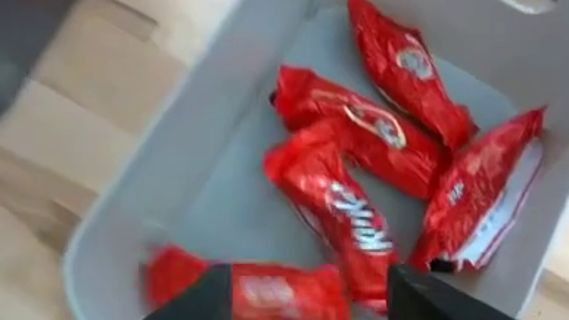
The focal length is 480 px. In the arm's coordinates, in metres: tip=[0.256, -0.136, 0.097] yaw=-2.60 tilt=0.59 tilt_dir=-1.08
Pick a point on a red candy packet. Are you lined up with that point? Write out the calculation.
Red candy packet: pixel (288, 298)
Going straight down, the gripper lands at: (298, 300)
Error right in the picture ~ -0.004 m
Error up in the picture ~ 0.001 m
Picture right, in the arm's axes = (cos(yaw), sin(yaw)) = (cos(-2.60), sin(-2.60)) = (-0.857, -0.516)
Picture up, in the arm's axes = (-sin(yaw), cos(yaw)) = (0.516, -0.857)
Move = error right * picture right + error up * picture up = -0.004 * (-0.857, -0.516) + 0.001 * (0.516, -0.857) = (0.004, 0.001) m
Target = tip + move = (0.256, -0.136) + (0.004, 0.001) = (0.260, -0.135) m
Length of the move = sqrt(0.004**2 + 0.001**2) = 0.004 m
Lined up (within 0.02 m)? 0.004 < 0.02, so yes
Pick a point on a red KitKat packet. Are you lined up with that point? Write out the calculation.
Red KitKat packet: pixel (384, 142)
Going straight down, the gripper lands at: (298, 300)
Error right in the picture ~ 0.038 m
Error up in the picture ~ 0.068 m
Picture right, in the arm's axes = (cos(yaw), sin(yaw)) = (cos(-2.60), sin(-2.60)) = (-0.857, -0.516)
Picture up, in the arm's axes = (-sin(yaw), cos(yaw)) = (0.516, -0.857)
Move = error right * picture right + error up * picture up = 0.038 * (-0.857, -0.516) + 0.068 * (0.516, -0.857) = (0.003, -0.078) m
Target = tip + move = (0.256, -0.136) + (0.003, -0.078) = (0.259, -0.214) m
Length of the move = sqrt(0.003**2 + (-0.078)**2) = 0.078 m
Lined up (within 0.02 m)? 0.078 >= 0.02, so no
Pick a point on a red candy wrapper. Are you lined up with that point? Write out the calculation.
Red candy wrapper: pixel (395, 56)
Going straight down, the gripper lands at: (298, 300)
Error right in the picture ~ 0.046 m
Error up in the picture ~ 0.109 m
Picture right, in the arm's axes = (cos(yaw), sin(yaw)) = (cos(-2.60), sin(-2.60)) = (-0.857, -0.516)
Picture up, in the arm's axes = (-sin(yaw), cos(yaw)) = (0.516, -0.857)
Move = error right * picture right + error up * picture up = 0.046 * (-0.857, -0.516) + 0.109 * (0.516, -0.857) = (0.017, -0.117) m
Target = tip + move = (0.256, -0.136) + (0.017, -0.117) = (0.273, -0.253) m
Length of the move = sqrt(0.017**2 + (-0.117)**2) = 0.118 m
Lined up (within 0.02 m)? 0.118 >= 0.02, so no
